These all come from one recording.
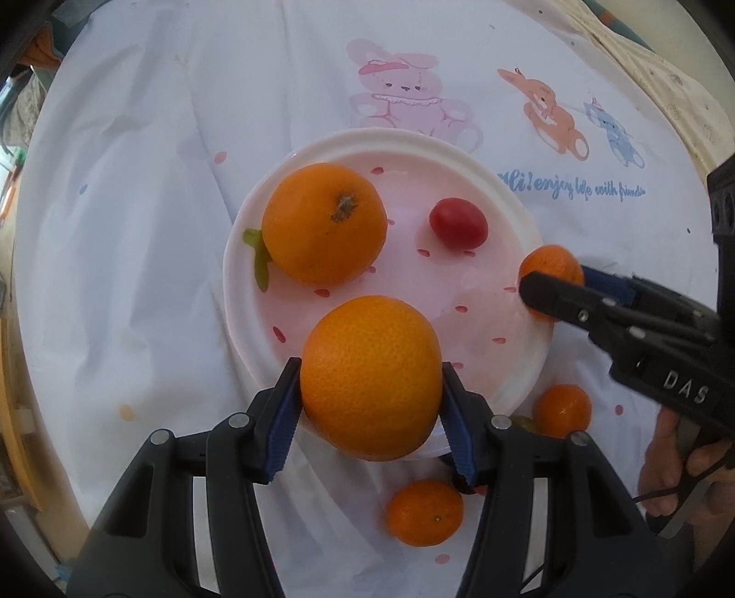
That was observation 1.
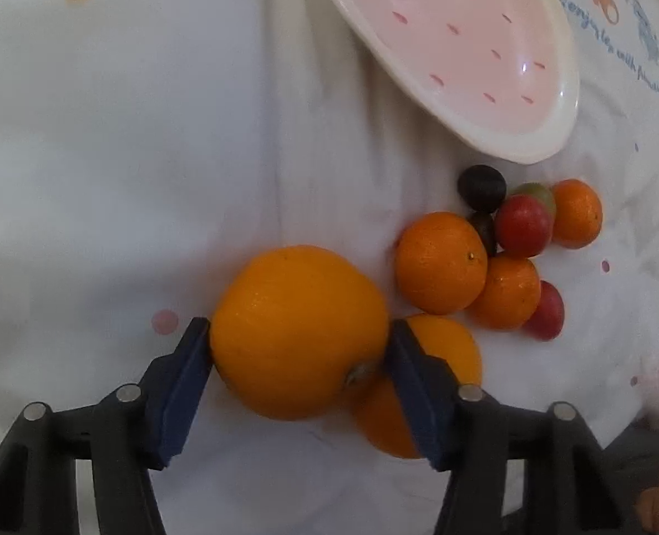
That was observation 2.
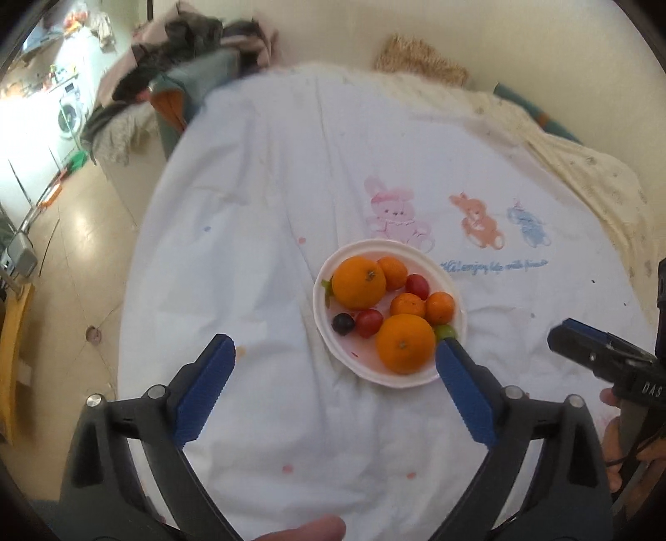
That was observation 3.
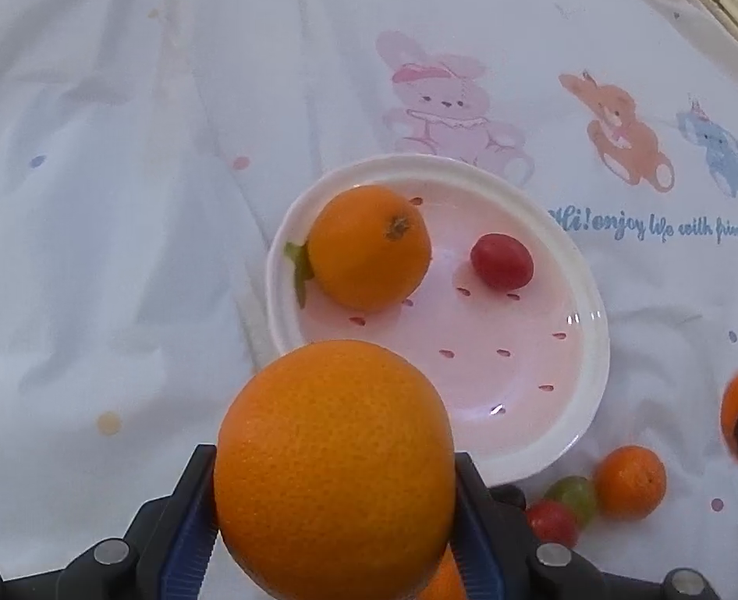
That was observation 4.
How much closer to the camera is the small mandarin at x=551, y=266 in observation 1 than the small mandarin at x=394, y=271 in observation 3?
18.4 cm
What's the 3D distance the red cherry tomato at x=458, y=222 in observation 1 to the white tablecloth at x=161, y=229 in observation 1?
~18.0 cm
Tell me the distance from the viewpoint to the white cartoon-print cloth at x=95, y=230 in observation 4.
~22.8 cm
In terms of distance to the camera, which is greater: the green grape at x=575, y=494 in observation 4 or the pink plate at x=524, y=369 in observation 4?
the pink plate
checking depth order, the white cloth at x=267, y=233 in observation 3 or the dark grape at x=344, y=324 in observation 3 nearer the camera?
the dark grape
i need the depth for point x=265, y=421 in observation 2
~12.9 cm
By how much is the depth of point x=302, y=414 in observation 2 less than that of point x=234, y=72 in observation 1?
7.2 cm
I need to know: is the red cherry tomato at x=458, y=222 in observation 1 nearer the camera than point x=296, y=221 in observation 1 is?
no
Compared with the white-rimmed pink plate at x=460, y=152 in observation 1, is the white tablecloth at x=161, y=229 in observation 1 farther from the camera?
no
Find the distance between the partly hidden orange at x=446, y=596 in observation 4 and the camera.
~18.2 cm
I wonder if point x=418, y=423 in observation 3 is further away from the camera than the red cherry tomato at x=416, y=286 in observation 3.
no
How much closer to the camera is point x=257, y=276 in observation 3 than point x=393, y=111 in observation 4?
4.8 cm
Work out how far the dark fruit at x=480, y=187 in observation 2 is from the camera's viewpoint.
~15.0 cm
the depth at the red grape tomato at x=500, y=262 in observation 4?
~27.4 cm
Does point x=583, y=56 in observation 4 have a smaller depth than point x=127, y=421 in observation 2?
no
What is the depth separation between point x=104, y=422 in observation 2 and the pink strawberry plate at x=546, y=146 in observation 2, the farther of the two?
~8.8 cm
